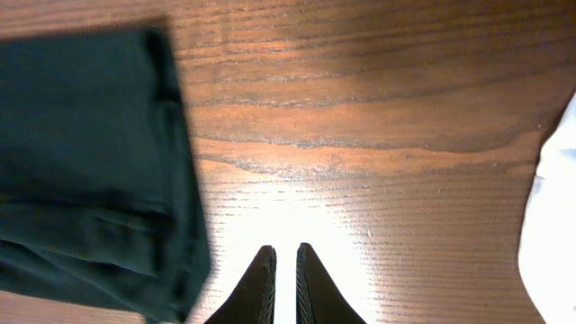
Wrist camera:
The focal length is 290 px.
**Which of the white garment at x=546, y=253 and the black garment at x=104, y=243 is closer to the fingertips of the robot arm?**
the white garment

